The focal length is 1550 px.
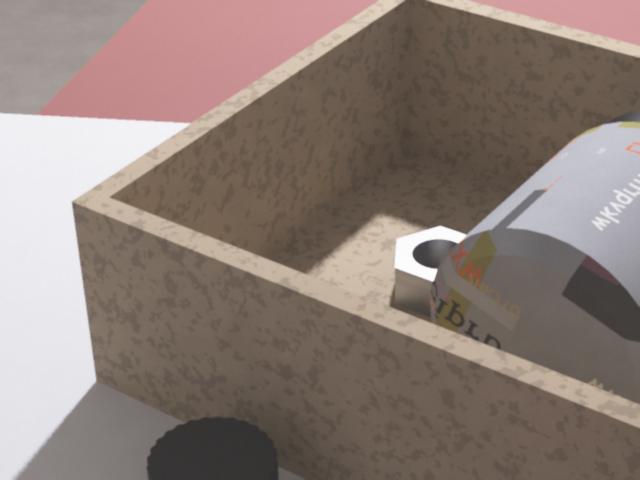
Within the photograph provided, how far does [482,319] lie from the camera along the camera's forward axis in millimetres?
487

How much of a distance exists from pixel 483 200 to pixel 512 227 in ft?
0.536

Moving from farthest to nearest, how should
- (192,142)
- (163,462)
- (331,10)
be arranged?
(331,10) > (192,142) > (163,462)

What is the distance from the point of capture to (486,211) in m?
0.626

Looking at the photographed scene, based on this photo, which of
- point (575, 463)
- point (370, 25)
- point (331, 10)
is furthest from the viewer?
point (331, 10)

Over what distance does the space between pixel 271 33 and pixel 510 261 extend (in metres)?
0.339

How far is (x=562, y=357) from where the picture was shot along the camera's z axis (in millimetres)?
475

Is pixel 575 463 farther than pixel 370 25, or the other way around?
pixel 370 25

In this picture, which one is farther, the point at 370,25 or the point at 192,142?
the point at 370,25

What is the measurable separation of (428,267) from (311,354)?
0.417 ft

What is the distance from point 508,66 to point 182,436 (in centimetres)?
22.2

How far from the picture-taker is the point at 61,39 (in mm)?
2859

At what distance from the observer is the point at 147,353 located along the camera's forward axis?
521 mm

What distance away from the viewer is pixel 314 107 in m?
0.595

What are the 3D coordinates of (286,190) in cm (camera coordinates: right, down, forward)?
(-1.3, -1.9, 59.6)

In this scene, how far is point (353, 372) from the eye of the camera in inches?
18.21

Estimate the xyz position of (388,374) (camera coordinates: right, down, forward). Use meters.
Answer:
(0.020, 0.039, 0.454)

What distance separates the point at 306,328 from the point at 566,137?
0.194 metres

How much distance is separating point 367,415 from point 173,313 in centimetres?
7.6

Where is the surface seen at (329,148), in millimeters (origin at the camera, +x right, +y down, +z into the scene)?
(4, -36, 613)

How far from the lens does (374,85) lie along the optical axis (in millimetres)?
627

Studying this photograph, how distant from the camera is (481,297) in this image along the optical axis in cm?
48.3
